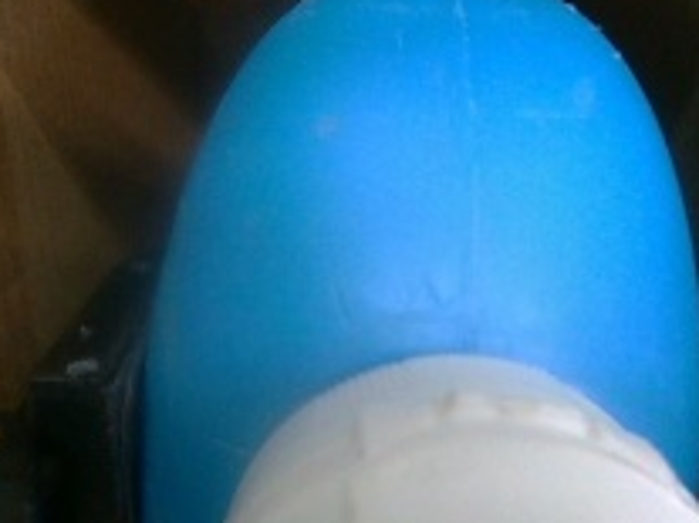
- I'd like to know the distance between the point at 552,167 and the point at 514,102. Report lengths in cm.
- 0.7 centimeters
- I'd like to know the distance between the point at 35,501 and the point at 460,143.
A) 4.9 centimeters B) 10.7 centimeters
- A
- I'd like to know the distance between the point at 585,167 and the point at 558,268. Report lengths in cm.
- 1.1 centimeters
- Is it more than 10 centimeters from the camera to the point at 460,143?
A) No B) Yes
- A
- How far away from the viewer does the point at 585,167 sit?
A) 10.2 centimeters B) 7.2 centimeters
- B
